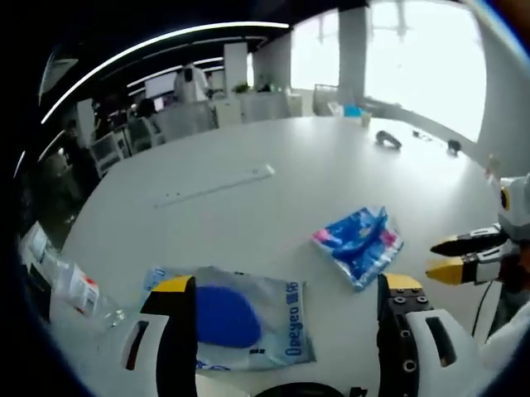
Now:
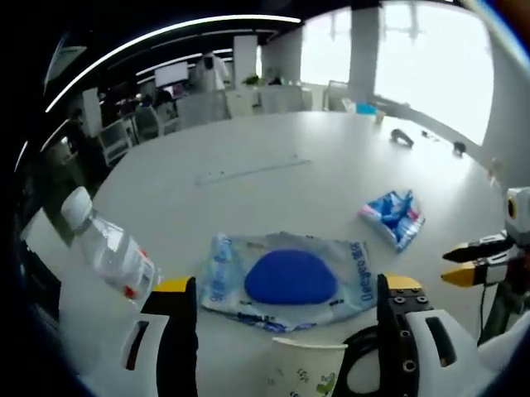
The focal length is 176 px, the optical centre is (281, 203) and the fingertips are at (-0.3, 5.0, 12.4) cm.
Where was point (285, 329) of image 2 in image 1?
[202, 366]
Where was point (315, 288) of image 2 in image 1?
[237, 332]
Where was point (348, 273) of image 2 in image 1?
[277, 319]
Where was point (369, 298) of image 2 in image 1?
[296, 353]
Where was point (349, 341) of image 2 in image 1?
[265, 393]
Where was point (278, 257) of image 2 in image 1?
[203, 294]
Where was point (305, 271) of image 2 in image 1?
[227, 313]
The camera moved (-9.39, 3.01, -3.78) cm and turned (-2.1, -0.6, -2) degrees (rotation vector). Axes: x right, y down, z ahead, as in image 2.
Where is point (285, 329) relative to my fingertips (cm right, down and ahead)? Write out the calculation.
Same point in image 1: (202, 366)
Lens distortion: too large to triangulate
Depth ≈ 15.9 cm
Right of the camera ≈ 0.4 cm
Down from the camera ≈ 14.0 cm
From the fingertips = (right, down, depth) - fingertips = (0.4, 14.0, 15.9) - (-0.3, 5.0, 12.4) = (0.7, 9.0, 3.5) cm
Is that point where the fingertips would close? no
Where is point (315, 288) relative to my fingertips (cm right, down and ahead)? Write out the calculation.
Same point in image 1: (237, 332)
Lens distortion: too large to triangulate
Depth ≈ 19.0 cm
Right of the camera ≈ 4.1 cm
Down from the camera ≈ 10.1 cm
From the fingertips = (right, down, depth) - fingertips = (4.1, 10.1, 19.0) - (-0.3, 5.0, 12.4) = (4.4, 5.1, 6.6) cm
Is that point where the fingertips would close? no
